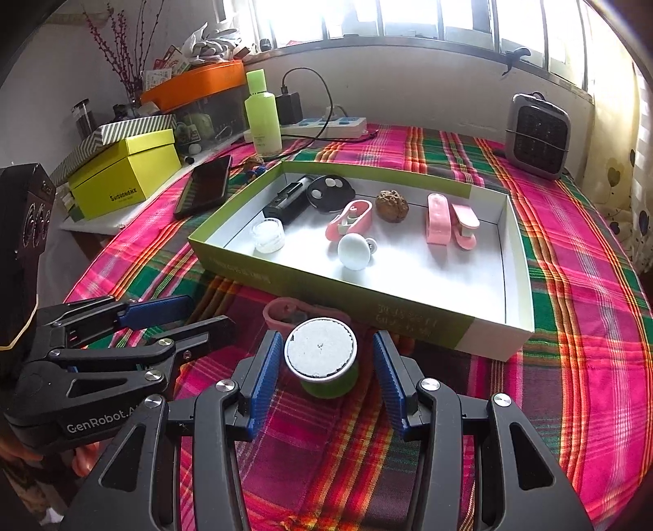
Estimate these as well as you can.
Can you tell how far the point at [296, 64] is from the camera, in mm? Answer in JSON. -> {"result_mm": 471}
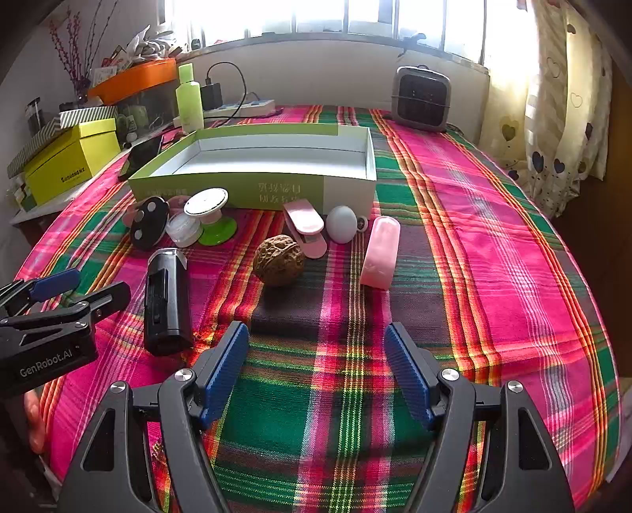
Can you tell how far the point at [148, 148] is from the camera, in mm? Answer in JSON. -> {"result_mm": 330}
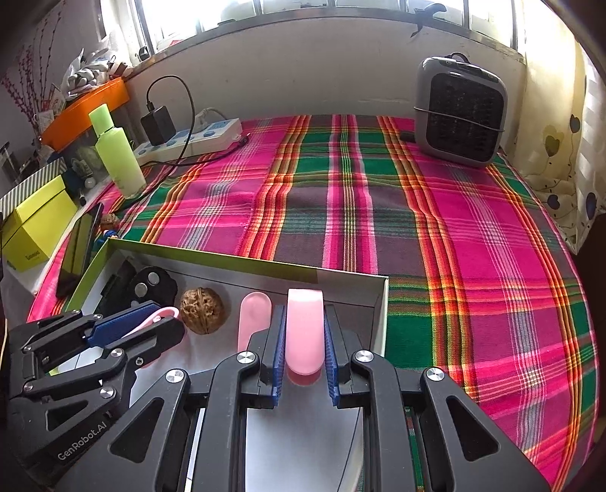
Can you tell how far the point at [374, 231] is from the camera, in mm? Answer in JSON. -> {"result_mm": 178}
